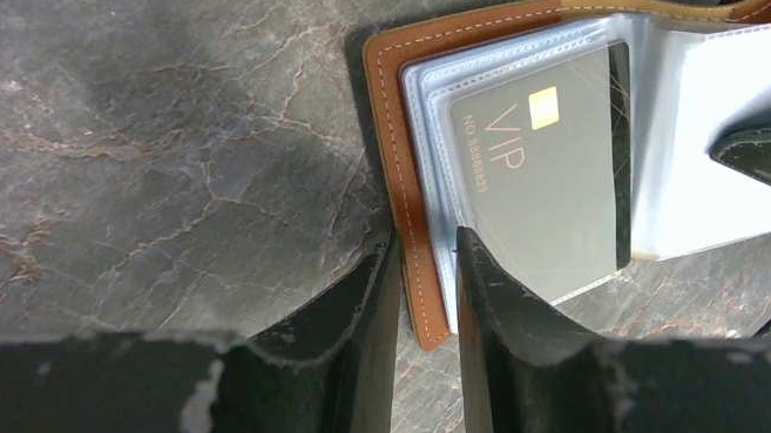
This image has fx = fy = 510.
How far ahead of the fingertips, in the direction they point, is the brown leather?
around 29 millimeters
